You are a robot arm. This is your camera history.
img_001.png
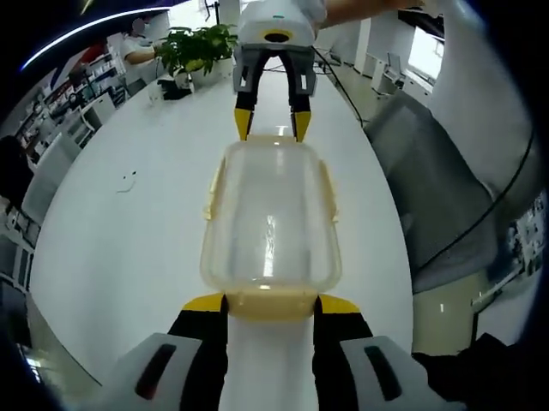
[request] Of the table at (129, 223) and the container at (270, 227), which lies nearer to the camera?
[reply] The container.
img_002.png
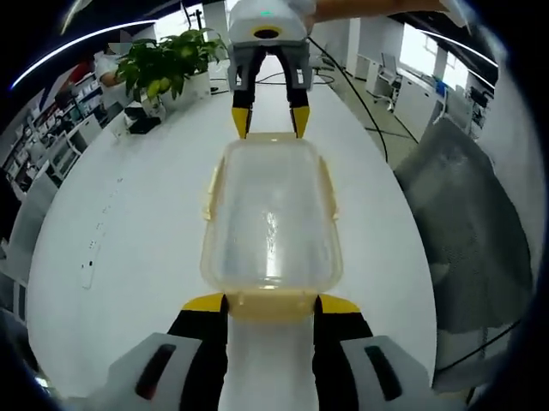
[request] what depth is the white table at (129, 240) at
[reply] 234 millimeters.
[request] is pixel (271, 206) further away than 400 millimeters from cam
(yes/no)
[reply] No.
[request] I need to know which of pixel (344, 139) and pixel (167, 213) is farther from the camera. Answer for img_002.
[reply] Pixel (344, 139).
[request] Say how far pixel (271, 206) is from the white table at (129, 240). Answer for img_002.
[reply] 247 millimeters.
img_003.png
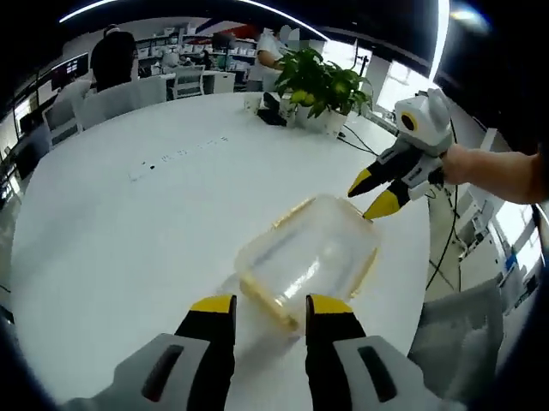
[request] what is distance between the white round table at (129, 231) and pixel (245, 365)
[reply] 240 millimeters.
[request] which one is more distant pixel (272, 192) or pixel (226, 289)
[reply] Pixel (272, 192).
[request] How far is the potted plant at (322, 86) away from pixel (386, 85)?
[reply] 5884 millimeters.
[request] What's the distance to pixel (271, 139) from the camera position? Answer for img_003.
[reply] 498 millimeters.
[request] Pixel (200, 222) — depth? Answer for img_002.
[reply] 250 millimeters.
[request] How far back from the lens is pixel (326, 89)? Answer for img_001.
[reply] 580 millimeters.
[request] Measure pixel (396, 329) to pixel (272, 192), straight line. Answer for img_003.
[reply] 330 millimeters.
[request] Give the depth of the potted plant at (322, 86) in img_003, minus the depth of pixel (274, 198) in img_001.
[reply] 268 millimeters.
